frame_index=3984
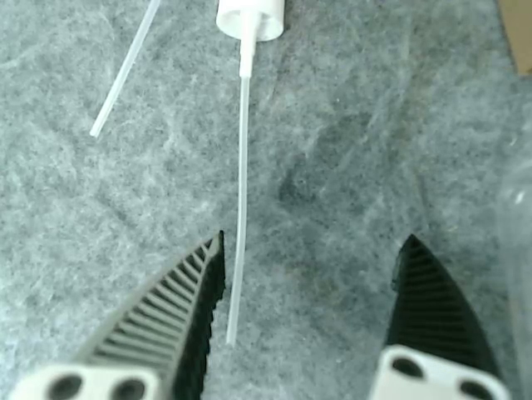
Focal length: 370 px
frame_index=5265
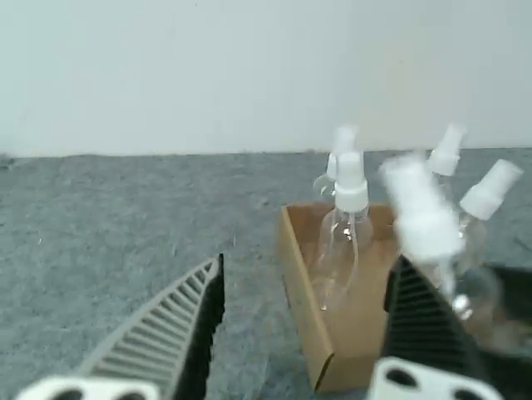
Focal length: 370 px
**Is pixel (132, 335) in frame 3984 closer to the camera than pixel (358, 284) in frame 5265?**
yes

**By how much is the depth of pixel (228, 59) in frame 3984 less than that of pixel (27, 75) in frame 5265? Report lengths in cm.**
30.7 centimeters

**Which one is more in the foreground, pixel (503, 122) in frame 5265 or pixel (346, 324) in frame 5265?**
pixel (346, 324) in frame 5265

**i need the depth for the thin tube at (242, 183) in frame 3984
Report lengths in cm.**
approx. 13.2 centimeters

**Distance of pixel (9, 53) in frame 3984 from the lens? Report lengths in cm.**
approx. 14.8 centimeters

